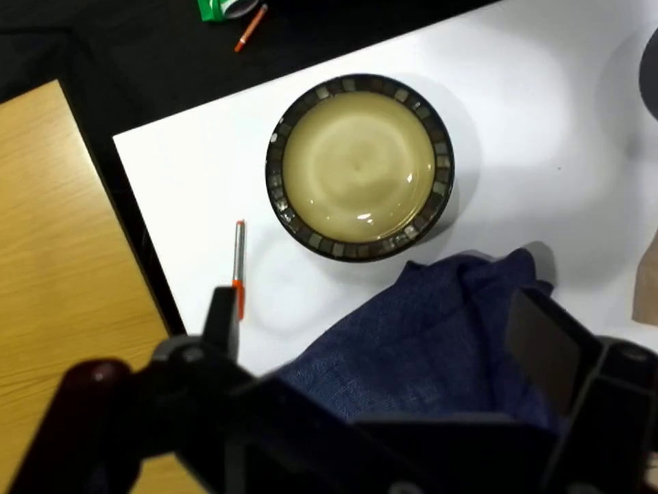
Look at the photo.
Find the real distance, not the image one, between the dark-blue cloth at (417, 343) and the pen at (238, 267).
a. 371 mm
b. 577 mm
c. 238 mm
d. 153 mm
c
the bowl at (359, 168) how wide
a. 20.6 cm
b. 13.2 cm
a
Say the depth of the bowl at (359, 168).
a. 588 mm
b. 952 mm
a
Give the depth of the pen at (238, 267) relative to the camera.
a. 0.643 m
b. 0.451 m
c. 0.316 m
a
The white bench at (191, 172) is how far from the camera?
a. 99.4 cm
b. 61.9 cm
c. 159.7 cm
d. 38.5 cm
b
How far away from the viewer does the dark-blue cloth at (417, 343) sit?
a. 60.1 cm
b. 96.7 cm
a
